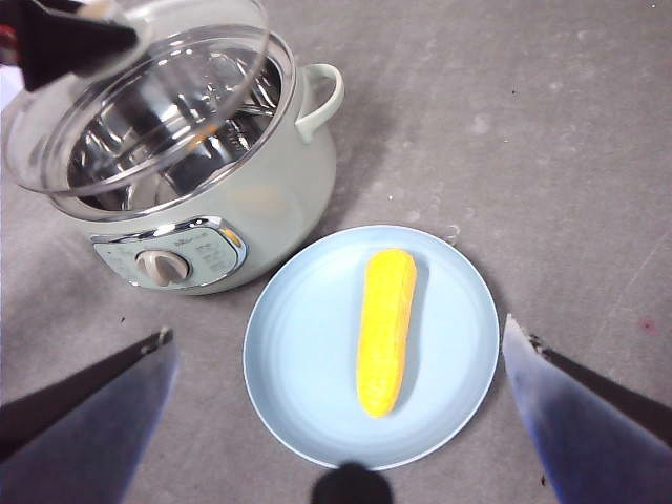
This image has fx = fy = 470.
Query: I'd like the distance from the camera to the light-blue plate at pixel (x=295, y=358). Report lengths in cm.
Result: approx. 38.8 cm
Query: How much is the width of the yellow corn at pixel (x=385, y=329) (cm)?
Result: approx. 3.5 cm
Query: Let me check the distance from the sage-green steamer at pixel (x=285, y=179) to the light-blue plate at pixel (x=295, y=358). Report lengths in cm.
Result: approx. 14.7 cm
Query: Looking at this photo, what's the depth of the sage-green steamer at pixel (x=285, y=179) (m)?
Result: approx. 0.380 m
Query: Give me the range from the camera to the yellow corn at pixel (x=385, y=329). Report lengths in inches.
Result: approx. 13.8 in
